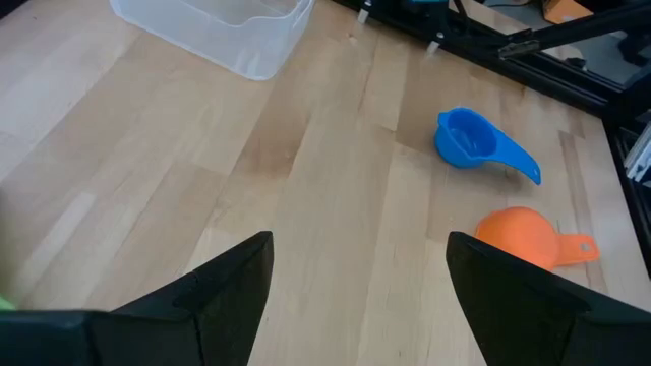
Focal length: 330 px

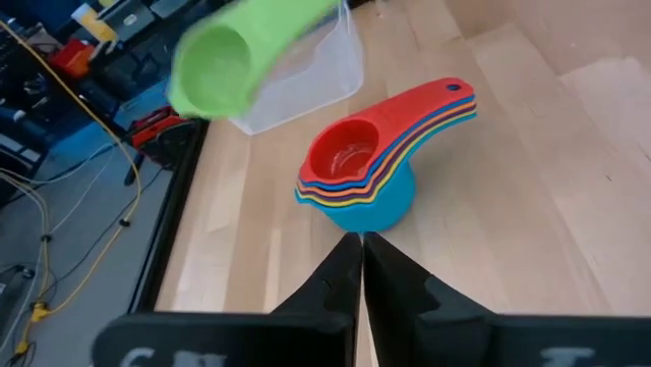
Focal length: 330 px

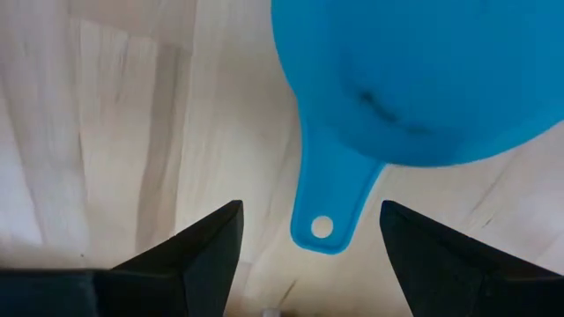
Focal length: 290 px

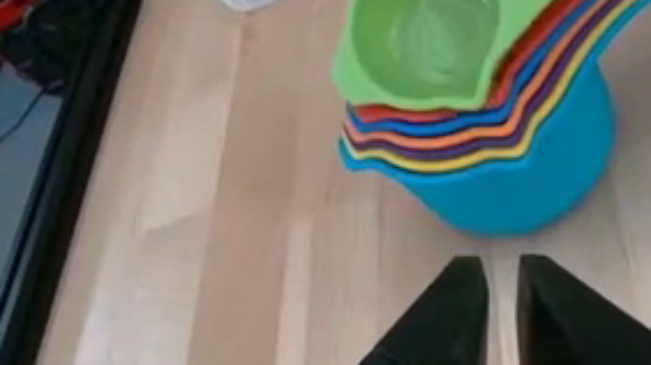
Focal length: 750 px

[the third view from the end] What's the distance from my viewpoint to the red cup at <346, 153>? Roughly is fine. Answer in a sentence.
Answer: The red cup at <346, 153> lies at roughly 28 cm from the camera.
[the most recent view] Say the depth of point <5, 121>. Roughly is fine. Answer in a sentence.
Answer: In camera coordinates, point <5, 121> has a depth of 277 cm.
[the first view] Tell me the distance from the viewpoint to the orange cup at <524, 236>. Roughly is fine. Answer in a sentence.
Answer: The orange cup at <524, 236> is at a depth of 30 cm.
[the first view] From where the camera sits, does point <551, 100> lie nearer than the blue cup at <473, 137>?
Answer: No
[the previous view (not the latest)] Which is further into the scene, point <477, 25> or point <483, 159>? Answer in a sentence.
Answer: When point <477, 25> and point <483, 159> are compared by camera distance, the farther is point <483, 159>.
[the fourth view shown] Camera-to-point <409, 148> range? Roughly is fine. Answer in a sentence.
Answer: Relative to the camera, point <409, 148> sits at a depth of 24 cm.
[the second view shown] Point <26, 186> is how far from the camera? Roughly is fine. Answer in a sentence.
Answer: Along the camera's viewing axis, point <26, 186> is 365 cm out.
